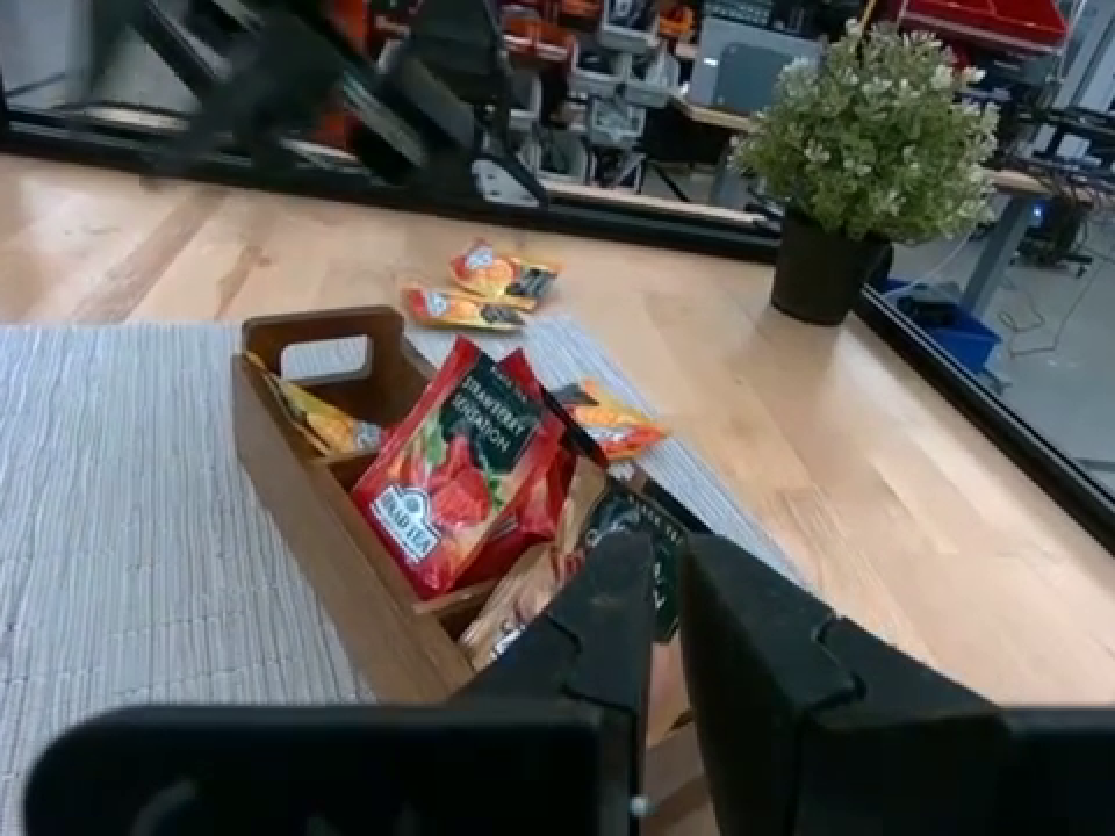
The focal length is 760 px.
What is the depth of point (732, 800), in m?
0.079
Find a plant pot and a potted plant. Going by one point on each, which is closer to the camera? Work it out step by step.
Plant pot: pixel (830, 263), depth ~ 58.7 cm
Potted plant: pixel (867, 147), depth ~ 51.3 cm
Comparison: 51.3 < 58.7
Closer to the camera: potted plant
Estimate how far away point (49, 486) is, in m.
0.294
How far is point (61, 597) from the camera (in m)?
0.253
